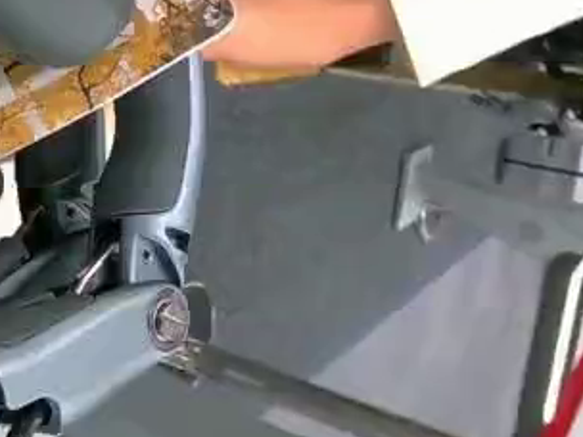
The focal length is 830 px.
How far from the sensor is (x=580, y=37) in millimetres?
1748

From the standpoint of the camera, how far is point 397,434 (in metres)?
1.784

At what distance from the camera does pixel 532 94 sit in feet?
6.029

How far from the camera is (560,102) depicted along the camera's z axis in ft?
5.942

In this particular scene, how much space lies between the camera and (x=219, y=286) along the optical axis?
2259 mm

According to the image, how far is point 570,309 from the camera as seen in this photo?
6.352 metres
